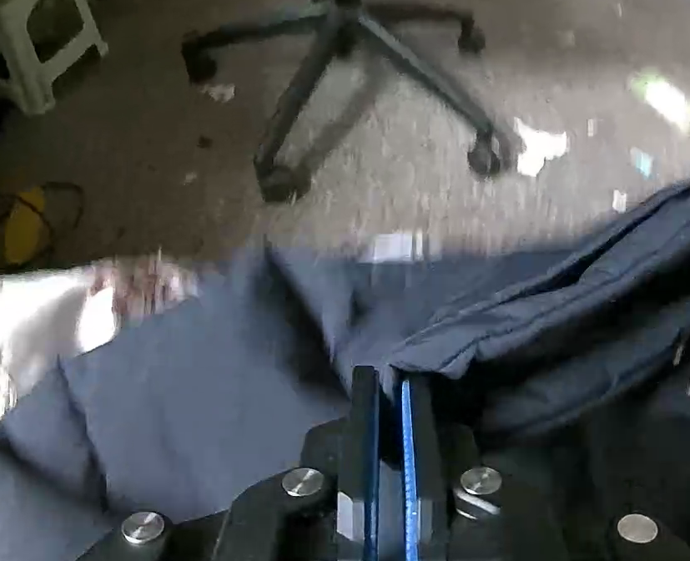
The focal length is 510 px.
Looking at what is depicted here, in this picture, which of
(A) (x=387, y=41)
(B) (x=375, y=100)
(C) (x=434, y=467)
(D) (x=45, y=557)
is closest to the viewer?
(C) (x=434, y=467)

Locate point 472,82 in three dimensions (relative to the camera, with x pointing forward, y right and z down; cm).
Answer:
(100.9, 26.9, -42.0)

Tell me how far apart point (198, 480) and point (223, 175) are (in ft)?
2.56

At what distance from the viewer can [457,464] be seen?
8.7 centimetres

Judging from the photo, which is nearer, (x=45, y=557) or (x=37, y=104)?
(x=45, y=557)

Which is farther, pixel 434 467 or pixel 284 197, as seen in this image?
pixel 284 197

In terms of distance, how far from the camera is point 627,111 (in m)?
0.99

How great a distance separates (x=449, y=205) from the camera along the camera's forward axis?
857 millimetres

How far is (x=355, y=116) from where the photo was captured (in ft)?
3.12

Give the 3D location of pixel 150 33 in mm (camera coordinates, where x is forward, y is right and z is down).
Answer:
(1091, -488, -593)

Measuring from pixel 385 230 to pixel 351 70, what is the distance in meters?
0.41

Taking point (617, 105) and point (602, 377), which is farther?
point (617, 105)

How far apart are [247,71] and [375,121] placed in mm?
309

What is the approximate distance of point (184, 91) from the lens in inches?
38.69

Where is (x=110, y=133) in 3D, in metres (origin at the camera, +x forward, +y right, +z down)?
(0.925, -0.476, -0.287)

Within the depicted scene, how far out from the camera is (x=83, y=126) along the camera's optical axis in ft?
3.07

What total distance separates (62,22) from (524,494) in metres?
1.21

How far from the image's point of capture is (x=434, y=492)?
0.256 ft

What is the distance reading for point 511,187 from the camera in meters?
0.88

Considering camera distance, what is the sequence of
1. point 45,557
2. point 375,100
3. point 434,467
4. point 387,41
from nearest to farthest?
point 434,467
point 45,557
point 387,41
point 375,100

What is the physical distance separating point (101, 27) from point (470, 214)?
1047 millimetres

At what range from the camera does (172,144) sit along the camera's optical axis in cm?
91.3

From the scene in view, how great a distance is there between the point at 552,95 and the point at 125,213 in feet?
2.95
